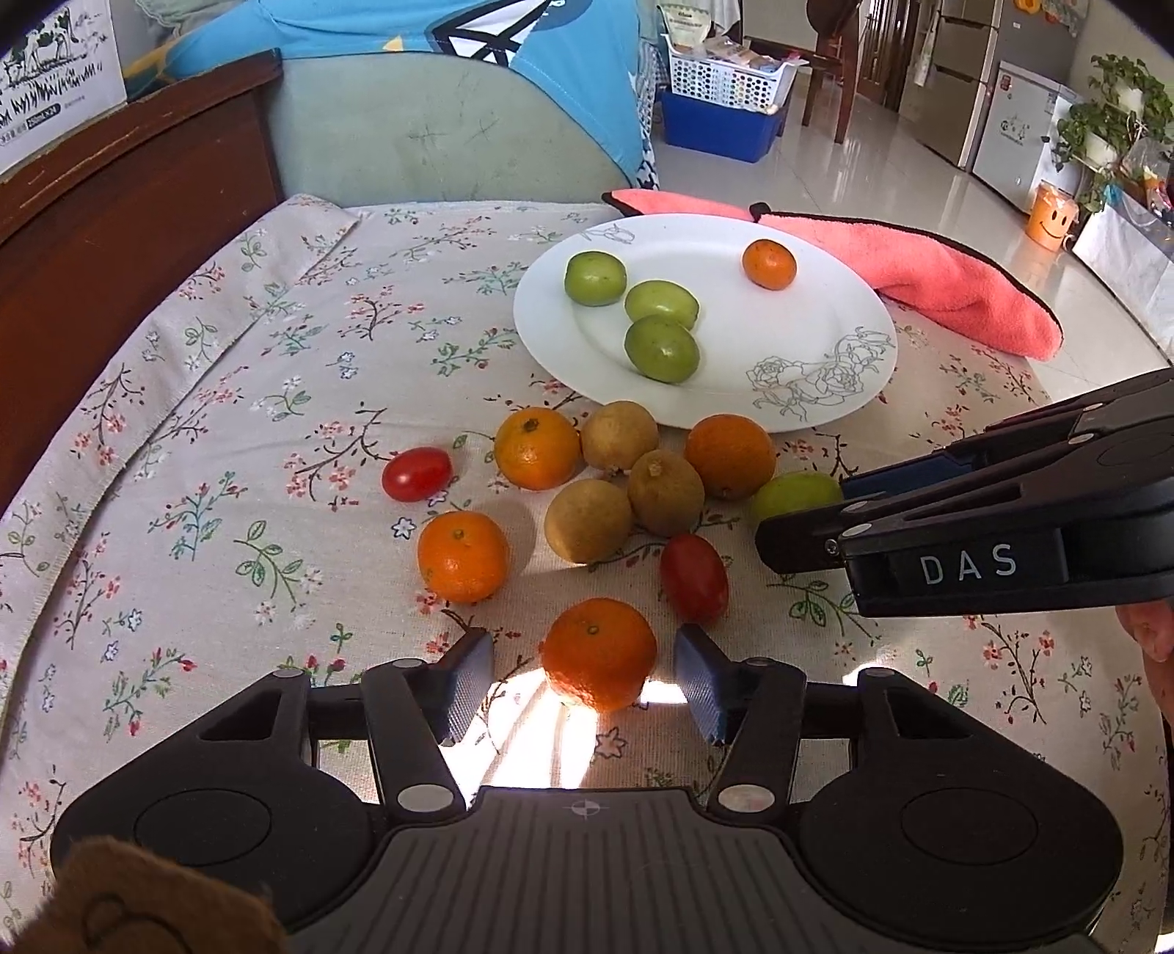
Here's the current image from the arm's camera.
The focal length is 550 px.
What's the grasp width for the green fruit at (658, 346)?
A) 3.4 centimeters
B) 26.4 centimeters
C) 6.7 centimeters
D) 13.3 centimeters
A)
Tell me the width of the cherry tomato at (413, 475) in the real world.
1.9 centimeters
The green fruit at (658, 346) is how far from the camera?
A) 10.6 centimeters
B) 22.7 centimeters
B)
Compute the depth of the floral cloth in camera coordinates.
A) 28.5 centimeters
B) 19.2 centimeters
B)
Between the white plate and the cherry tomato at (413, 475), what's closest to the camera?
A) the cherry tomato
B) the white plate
A)
